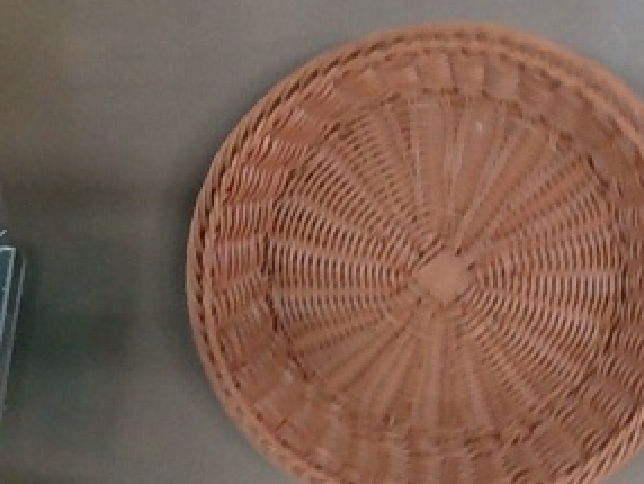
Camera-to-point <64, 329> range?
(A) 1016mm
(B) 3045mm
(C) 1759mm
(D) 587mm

D

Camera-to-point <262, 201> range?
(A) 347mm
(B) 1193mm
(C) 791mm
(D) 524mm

D

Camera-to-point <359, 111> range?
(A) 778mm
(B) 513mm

B

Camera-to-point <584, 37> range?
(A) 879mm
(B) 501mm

B

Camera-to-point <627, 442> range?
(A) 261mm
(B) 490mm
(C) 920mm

B

